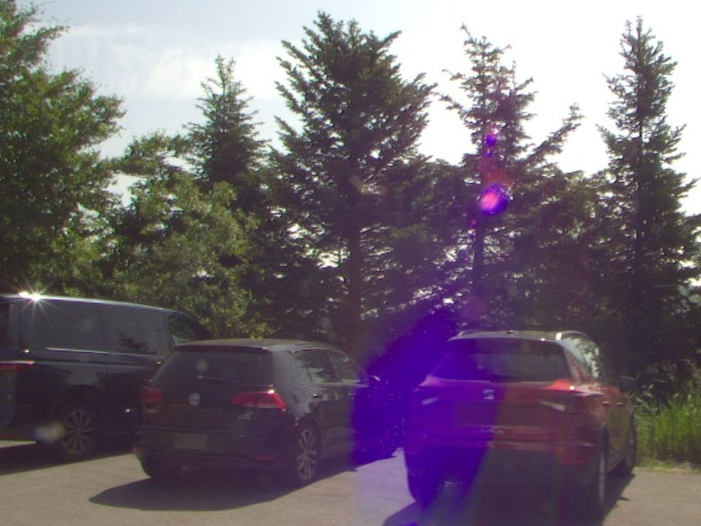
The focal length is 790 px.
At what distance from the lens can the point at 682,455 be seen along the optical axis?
9858 mm

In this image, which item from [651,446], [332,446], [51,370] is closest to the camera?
[332,446]

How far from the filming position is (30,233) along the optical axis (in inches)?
768

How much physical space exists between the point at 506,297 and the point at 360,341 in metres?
3.60

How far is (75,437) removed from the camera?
9549 mm

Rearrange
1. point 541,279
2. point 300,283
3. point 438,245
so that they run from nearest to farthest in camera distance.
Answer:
point 300,283
point 438,245
point 541,279

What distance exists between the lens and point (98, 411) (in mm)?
9941

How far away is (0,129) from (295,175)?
30.7 ft

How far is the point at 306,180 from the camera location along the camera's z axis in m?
16.3

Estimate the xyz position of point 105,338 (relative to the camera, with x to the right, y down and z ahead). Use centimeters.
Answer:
(-300, 91, 1016)

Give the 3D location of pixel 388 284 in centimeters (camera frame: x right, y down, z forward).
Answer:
(77, 40, 1511)

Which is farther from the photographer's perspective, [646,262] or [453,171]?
[453,171]

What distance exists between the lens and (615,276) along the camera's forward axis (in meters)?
17.2

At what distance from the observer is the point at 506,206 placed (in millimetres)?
17622

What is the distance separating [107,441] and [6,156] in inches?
502

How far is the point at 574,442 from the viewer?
5.93 metres

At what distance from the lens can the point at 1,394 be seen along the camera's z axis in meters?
8.89

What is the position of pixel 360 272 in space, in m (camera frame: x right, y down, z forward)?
(0.23, 0.19, 15.97)

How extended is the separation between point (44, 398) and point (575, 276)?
37.2 ft

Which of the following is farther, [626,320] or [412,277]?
[626,320]

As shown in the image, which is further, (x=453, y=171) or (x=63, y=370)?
(x=453, y=171)

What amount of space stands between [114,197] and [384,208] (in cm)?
1084

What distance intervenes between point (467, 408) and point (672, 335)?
38.6 ft
